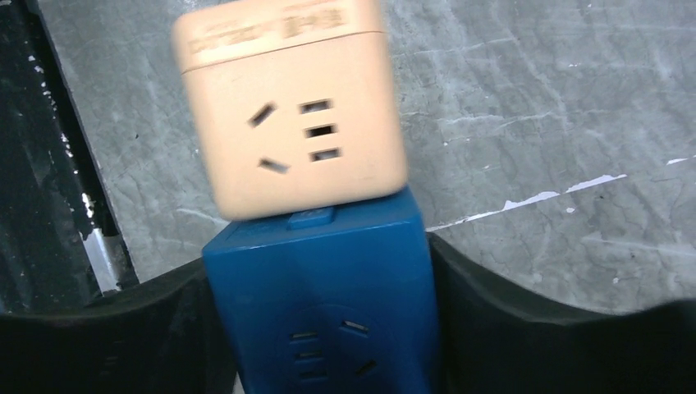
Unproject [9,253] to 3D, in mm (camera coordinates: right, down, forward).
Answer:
(-161, 27, 165)

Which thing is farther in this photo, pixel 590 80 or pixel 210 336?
pixel 590 80

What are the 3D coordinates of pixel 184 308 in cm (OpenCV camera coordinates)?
(-4.1, 2.7, 8.4)

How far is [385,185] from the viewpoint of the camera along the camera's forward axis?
0.098 metres

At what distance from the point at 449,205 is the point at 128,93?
149mm

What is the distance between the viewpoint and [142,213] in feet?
0.529

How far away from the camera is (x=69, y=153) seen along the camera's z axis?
0.524ft

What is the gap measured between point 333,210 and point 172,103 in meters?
0.103

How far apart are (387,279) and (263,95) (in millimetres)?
58

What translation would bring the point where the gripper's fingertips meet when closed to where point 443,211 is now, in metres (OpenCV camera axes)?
(0.044, -0.012, 0.002)

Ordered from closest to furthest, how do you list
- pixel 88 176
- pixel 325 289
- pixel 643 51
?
pixel 325 289 < pixel 643 51 < pixel 88 176

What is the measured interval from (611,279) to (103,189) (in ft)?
0.748

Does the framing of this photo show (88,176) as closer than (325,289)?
No

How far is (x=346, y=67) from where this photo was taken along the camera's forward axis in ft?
0.296

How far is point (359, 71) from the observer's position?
9.1cm

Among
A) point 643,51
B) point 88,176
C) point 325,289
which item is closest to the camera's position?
point 325,289

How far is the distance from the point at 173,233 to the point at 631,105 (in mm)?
202

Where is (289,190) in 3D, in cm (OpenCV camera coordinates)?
(-1.8, -0.1, 9.7)

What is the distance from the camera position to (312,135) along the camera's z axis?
94mm

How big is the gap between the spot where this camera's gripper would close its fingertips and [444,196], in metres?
0.047

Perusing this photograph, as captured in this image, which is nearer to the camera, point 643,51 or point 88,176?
point 643,51

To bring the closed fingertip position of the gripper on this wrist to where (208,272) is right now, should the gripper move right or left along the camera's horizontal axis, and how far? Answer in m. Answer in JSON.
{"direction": "left", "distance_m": 0.033}

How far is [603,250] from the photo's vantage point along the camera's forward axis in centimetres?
14.9

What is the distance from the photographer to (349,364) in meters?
0.097

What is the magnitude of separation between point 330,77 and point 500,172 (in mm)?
91

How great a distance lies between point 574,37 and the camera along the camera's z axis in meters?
0.141

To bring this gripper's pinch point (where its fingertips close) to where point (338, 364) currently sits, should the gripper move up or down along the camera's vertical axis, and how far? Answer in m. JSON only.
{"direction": "down", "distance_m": 0.028}
